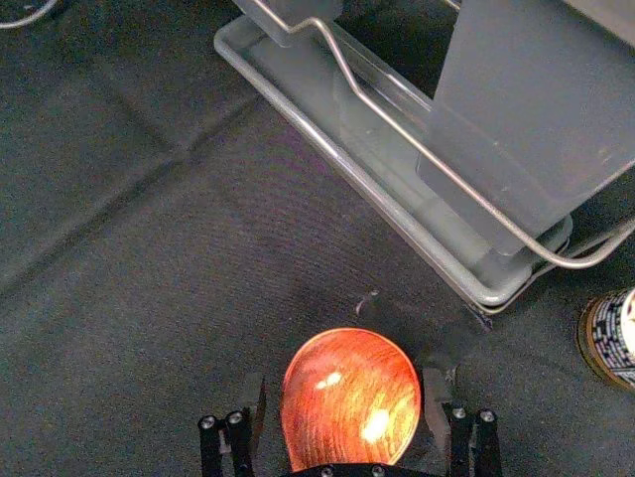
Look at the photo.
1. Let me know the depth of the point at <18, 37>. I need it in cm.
28.5 cm
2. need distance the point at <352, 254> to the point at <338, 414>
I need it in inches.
3.2 in
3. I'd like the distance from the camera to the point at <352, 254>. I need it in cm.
21.2 cm
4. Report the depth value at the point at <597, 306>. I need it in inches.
7.1 in
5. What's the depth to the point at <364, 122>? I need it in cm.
22.8 cm
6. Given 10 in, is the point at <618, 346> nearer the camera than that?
yes
